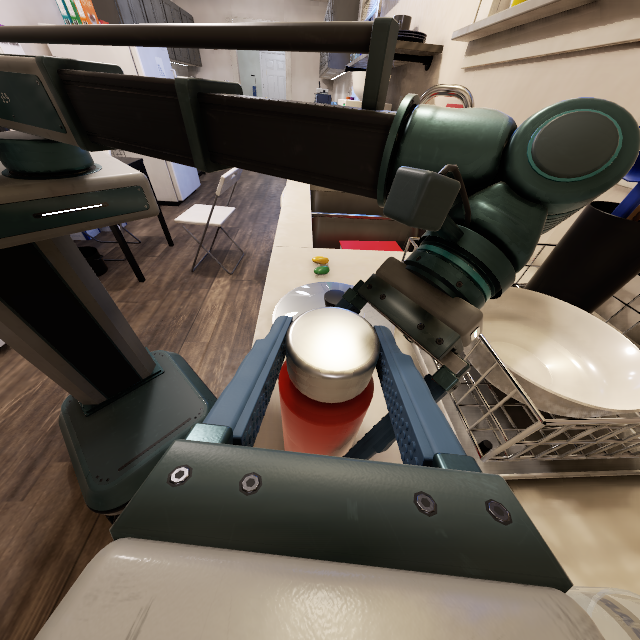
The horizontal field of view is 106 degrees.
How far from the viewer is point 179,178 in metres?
3.022

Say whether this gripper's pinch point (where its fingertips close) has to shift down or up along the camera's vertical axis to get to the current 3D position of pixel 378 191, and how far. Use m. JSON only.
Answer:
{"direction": "up", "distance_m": 0.110}

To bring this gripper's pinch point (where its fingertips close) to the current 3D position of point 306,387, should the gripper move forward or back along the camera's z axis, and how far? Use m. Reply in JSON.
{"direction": "back", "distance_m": 0.035}

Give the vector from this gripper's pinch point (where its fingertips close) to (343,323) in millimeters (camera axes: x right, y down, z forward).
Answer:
(6, -6, -22)

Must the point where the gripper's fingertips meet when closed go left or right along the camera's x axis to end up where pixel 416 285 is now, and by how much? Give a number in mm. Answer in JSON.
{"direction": "right", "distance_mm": 60}

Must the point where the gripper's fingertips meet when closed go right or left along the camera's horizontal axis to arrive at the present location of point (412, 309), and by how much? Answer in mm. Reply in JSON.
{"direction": "right", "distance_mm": 56}

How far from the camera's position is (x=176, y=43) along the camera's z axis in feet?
0.733

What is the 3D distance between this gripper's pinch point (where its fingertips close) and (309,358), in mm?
46

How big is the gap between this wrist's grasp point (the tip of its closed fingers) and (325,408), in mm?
51

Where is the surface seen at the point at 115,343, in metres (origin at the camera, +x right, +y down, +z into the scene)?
(-0.731, 0.084, 0.854)

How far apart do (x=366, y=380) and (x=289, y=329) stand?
0.053 meters

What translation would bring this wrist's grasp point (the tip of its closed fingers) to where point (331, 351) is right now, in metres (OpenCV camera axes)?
(-0.002, 0.009, -0.038)

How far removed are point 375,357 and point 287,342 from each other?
0.162 feet

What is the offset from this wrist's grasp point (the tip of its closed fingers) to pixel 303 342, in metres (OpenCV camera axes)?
(-0.018, 0.004, -0.034)

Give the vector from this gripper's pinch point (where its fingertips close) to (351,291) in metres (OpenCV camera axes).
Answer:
(0.019, -0.033, 0.042)

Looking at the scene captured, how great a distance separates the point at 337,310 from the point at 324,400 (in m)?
0.056

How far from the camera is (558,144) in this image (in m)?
0.136

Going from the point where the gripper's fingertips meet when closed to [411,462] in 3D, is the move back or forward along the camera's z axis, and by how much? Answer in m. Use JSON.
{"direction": "back", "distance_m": 0.087}

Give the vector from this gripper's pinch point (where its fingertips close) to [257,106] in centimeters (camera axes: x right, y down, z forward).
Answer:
(-6.1, -18.7, 3.3)

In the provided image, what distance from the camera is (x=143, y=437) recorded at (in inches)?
33.99
